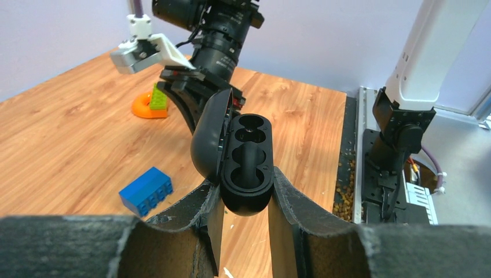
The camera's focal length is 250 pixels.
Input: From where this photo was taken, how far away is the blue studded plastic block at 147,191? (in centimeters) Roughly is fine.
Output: 36 centimeters
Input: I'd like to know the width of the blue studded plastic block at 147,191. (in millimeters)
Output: 48 millimeters
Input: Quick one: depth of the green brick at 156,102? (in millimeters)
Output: 524 millimeters
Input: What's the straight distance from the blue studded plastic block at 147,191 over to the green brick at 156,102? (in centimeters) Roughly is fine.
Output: 23 centimeters
